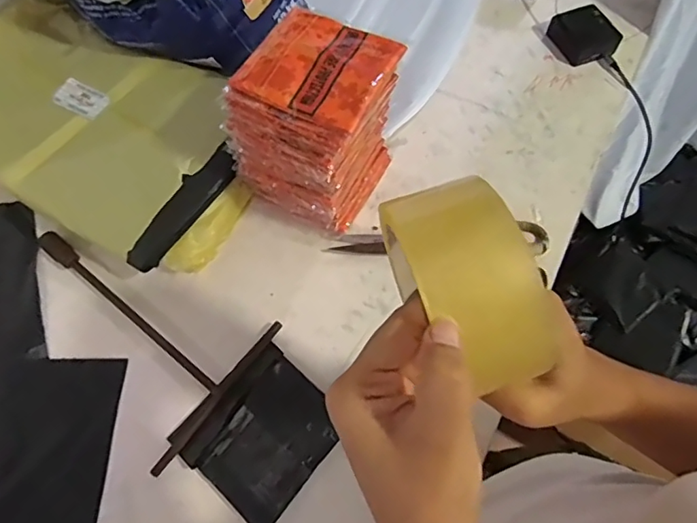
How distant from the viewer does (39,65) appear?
64.1cm

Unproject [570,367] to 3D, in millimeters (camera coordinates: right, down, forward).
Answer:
(113, 52, 270)

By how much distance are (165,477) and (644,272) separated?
87.0 cm

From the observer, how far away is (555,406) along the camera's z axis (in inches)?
10.83

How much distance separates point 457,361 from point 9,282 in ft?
2.034

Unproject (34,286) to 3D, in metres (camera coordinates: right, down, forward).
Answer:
(-0.371, 0.026, 0.616)

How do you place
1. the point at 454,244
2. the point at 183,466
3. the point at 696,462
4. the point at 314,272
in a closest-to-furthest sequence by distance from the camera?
1. the point at 454,244
2. the point at 696,462
3. the point at 183,466
4. the point at 314,272

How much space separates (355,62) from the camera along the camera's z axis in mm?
472

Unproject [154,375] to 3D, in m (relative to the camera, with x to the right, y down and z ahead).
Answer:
(-0.208, 0.119, 0.571)

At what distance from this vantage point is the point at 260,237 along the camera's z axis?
2.070ft

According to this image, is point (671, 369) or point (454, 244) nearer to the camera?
point (454, 244)

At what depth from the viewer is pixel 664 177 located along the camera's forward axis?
1.084m

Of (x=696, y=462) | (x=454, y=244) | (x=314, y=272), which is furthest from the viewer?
(x=314, y=272)

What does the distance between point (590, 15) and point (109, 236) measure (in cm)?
70.9

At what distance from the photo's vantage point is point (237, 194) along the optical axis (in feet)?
2.069

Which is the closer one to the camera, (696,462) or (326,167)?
(696,462)

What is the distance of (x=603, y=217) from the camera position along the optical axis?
40.02 inches

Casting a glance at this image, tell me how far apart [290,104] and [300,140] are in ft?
0.115

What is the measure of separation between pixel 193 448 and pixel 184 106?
0.390 meters

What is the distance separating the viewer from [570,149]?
65.7cm

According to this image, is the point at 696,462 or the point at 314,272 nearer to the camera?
the point at 696,462

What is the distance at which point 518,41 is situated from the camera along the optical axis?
74.4cm

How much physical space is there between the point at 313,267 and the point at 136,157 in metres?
0.251
